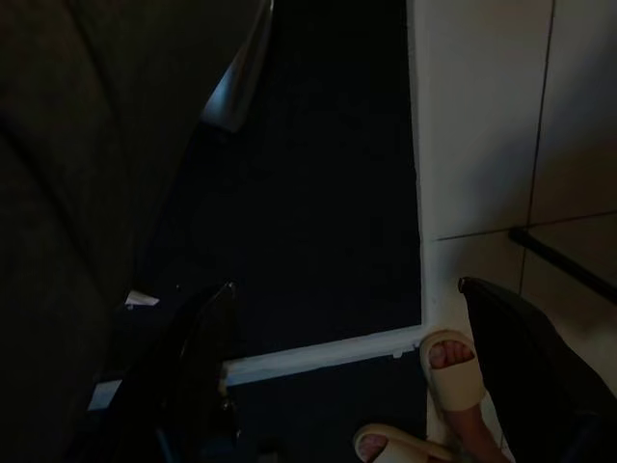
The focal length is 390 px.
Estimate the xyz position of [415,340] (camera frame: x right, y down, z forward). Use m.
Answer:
(0.233, 0.249, 0.839)

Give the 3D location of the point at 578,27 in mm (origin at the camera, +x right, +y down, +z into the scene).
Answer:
(393, -288, 560)

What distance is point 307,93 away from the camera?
0.583m

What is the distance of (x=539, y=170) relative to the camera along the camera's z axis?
0.699 meters

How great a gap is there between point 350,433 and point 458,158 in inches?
30.65

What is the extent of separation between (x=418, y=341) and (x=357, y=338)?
13.4cm

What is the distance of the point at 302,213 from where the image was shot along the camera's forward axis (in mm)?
709

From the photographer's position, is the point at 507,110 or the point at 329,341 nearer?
the point at 507,110

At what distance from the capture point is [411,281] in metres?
0.807

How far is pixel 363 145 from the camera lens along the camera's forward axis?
637mm

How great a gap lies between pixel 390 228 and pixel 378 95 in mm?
253

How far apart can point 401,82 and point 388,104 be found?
0.037 metres

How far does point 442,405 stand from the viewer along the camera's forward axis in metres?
0.920

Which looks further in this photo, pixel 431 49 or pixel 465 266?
pixel 465 266

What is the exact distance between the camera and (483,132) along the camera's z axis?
645mm

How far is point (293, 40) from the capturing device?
543 mm

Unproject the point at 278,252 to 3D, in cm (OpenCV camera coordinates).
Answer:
(-6.0, 5.1, 75.3)

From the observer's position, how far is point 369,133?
0.625 m

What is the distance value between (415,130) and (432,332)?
0.478 m

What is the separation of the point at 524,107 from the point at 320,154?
0.344 m
